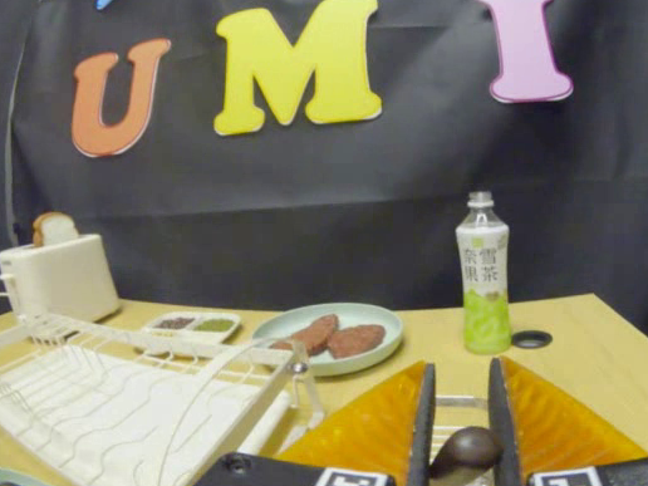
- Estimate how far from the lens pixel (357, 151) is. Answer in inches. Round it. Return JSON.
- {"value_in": 29}
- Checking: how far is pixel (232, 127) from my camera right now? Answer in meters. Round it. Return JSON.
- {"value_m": 0.79}
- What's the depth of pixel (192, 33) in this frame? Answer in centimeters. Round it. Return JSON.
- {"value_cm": 78}
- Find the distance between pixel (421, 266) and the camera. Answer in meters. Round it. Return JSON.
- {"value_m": 0.75}
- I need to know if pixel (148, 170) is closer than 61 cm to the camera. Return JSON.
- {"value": false}
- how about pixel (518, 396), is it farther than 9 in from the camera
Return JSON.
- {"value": false}
